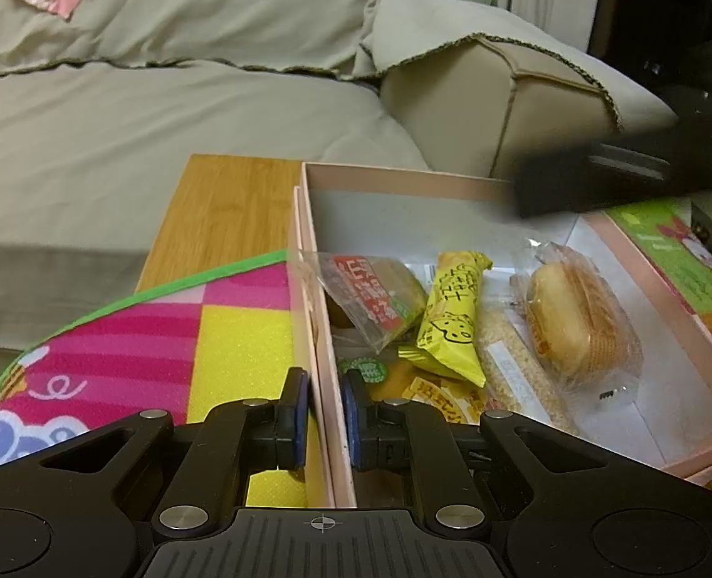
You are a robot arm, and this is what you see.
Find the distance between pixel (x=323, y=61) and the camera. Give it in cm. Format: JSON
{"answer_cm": 92}

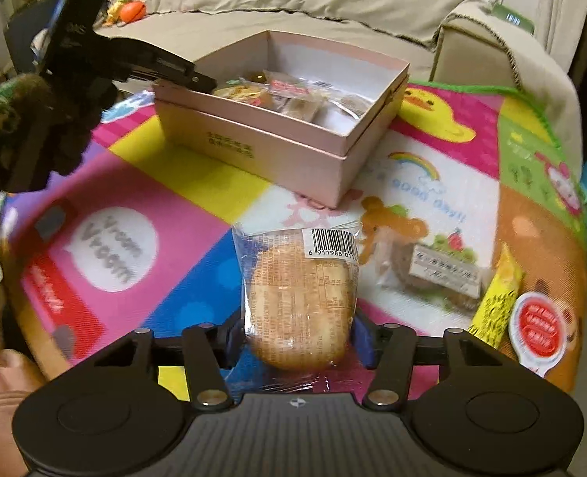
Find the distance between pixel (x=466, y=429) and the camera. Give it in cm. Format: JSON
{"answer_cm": 4}

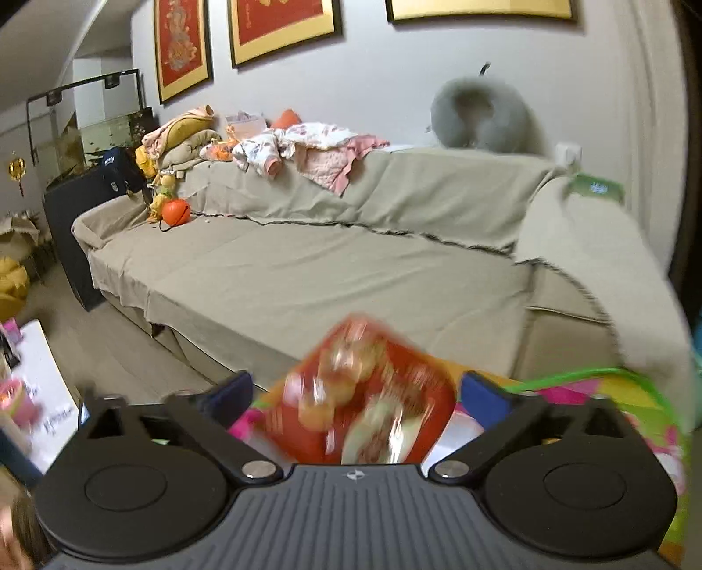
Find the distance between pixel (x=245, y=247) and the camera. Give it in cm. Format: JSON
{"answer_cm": 111}

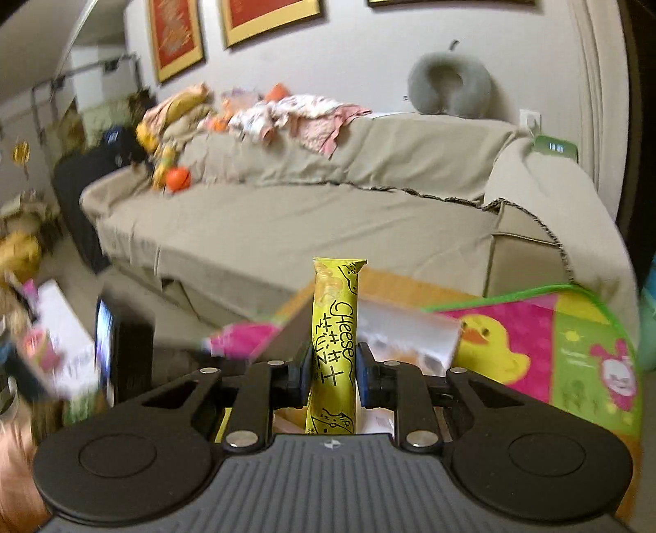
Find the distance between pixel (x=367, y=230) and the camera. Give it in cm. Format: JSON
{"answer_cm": 85}

